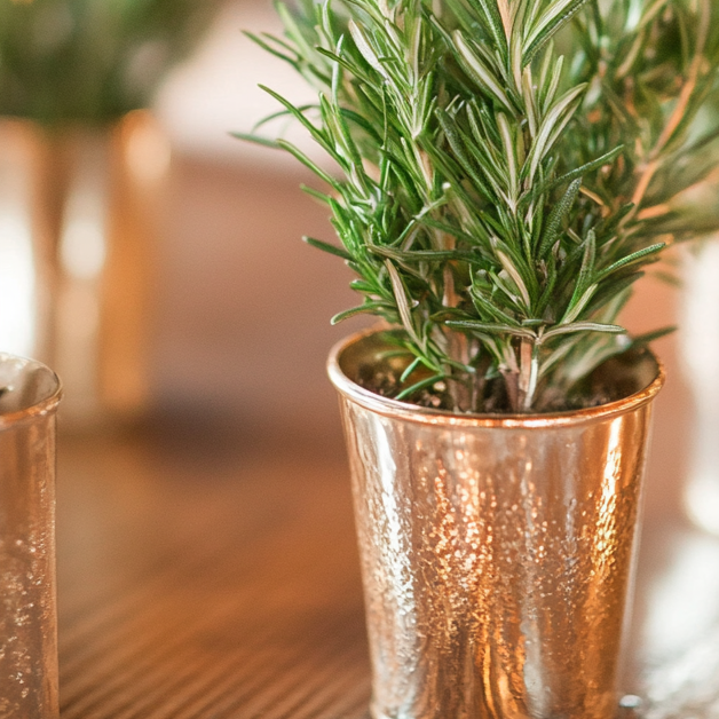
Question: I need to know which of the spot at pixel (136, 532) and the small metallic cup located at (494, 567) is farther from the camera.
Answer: the spot at pixel (136, 532)

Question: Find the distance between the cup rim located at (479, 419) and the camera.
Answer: 0.436 m

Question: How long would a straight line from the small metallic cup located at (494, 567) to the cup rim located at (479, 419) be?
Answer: 0.031 m

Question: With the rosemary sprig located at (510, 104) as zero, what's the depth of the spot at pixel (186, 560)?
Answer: 0.110 m

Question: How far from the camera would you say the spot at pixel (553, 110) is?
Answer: 0.434 m

